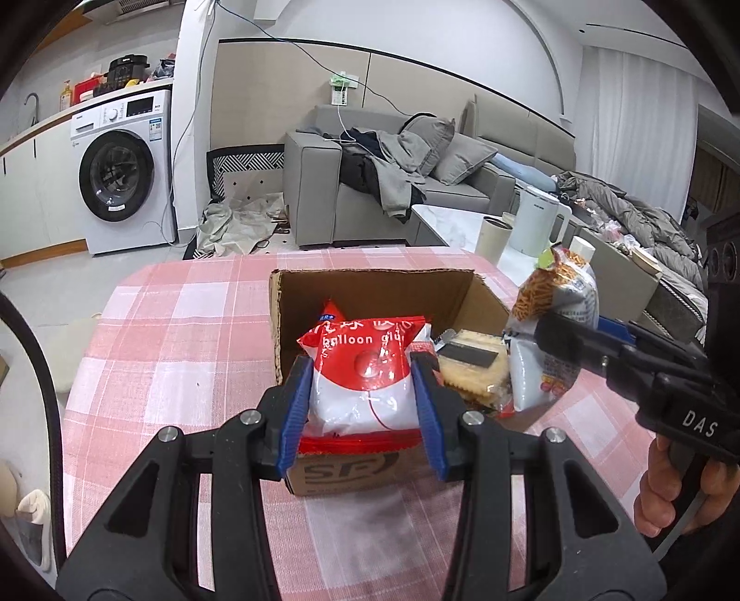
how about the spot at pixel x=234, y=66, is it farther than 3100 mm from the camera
No
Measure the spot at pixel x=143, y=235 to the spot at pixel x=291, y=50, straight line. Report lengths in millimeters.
1726 mm
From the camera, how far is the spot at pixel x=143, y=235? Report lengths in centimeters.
135.5 cm
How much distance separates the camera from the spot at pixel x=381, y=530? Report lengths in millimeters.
195 mm
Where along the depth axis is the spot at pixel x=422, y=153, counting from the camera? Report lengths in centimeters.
180.7 cm
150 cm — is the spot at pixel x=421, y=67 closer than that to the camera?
No
